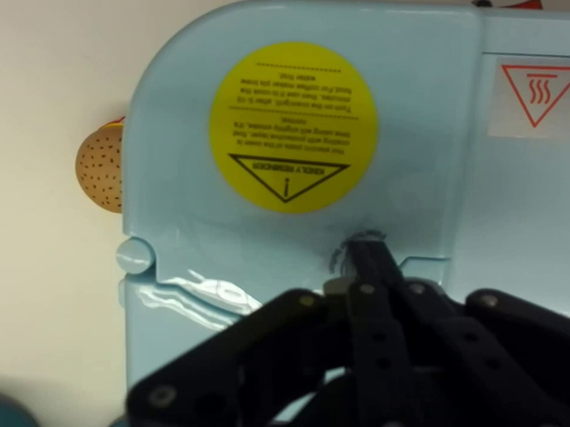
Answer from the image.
For grasp planning: is the width of the yellow sticker less than 9 centimetres? Write 1 for yes and 0 for no.
Answer:
1
What camera-frame translation would place the round button located at (338, 257) exactly where the yellow sticker located at (293, 127) is (left/right, up/down, forward/back)? [cm]
Answer:
left 1.8 centimetres / up 5.1 centimetres / back 1.0 centimetres
